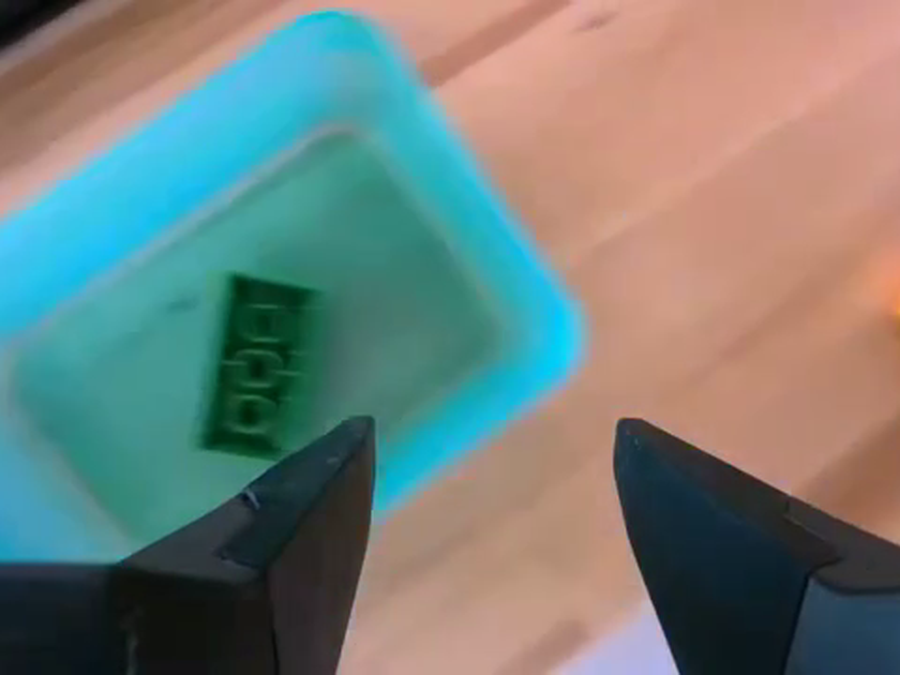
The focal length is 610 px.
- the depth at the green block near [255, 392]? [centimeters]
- 21.8 centimeters
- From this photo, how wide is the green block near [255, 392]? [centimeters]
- 3.3 centimeters
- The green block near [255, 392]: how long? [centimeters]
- 6.3 centimeters
